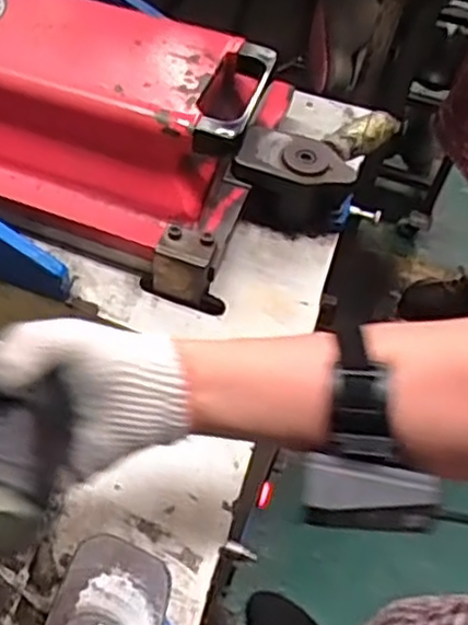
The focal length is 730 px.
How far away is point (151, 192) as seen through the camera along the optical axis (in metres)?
0.66

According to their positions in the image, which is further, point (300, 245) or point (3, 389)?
point (300, 245)

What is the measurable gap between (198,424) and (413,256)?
1.56 meters

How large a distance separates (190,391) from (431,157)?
1596mm

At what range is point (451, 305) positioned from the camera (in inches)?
71.09

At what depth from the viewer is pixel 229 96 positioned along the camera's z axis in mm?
724

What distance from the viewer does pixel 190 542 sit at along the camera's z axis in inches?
21.78

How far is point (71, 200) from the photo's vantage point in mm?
664

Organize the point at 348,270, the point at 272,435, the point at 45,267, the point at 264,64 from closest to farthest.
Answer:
the point at 272,435 < the point at 45,267 < the point at 264,64 < the point at 348,270

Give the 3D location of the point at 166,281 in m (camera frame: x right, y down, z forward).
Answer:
(-0.060, -0.028, 0.656)

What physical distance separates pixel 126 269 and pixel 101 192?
0.251ft

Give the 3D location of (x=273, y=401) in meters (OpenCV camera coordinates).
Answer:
(0.022, 0.050, 0.452)

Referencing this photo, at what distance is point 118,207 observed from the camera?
0.67m

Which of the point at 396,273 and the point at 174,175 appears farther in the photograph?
the point at 396,273

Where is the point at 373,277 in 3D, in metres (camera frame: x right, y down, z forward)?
(0.345, -0.094, 1.909)

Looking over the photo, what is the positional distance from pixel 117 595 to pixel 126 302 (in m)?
0.27

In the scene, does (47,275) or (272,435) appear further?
(47,275)

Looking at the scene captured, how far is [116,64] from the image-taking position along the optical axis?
2.120 feet

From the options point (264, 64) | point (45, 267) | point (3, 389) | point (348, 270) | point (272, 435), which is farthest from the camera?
point (348, 270)

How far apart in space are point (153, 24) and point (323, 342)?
0.41 m

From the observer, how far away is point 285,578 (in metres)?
1.41

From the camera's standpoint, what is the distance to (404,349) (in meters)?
0.45

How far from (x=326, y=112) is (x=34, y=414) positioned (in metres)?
0.59
